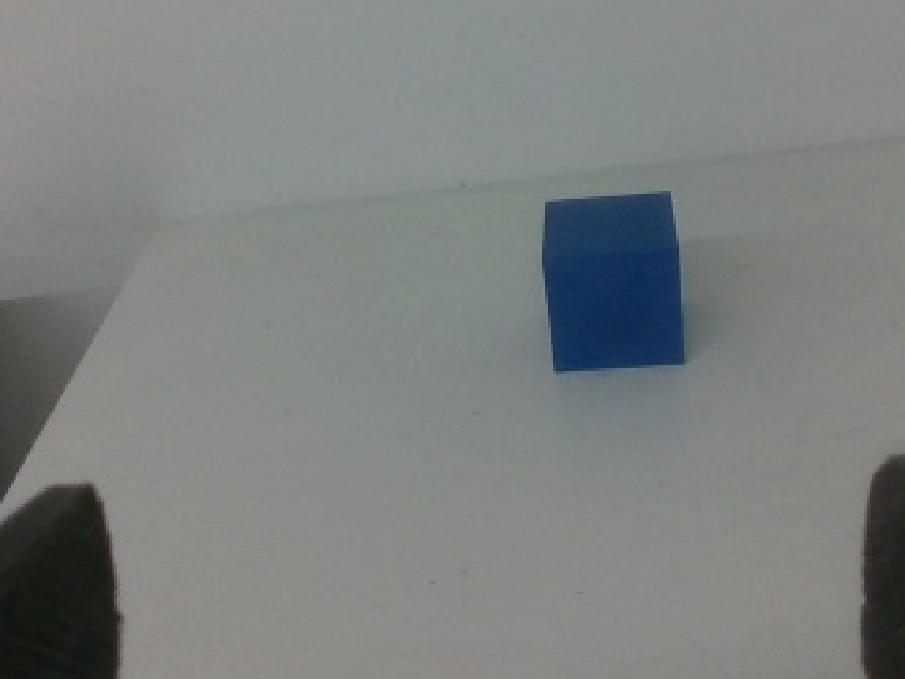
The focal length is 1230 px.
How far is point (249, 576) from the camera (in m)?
0.403
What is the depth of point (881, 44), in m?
0.618
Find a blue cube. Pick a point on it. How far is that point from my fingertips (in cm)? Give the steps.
Where the fingertips would meet: pixel (512, 548), depth ~ 11.9 cm
Blue cube: pixel (617, 282), depth ~ 45.5 cm
Ahead = object depth - fingertip depth = 45.5 - 11.9 = 33.6 cm
Right of the fingertips ~ 4.9 cm
Down from the fingertips ~ -1.7 cm
Straight-line distance = sqrt(ahead**2 + right**2 + down**2) = sqrt(33.6**2 + 4.9**2 + (-1.7)**2) = 34.0 cm
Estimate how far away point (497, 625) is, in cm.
36.5
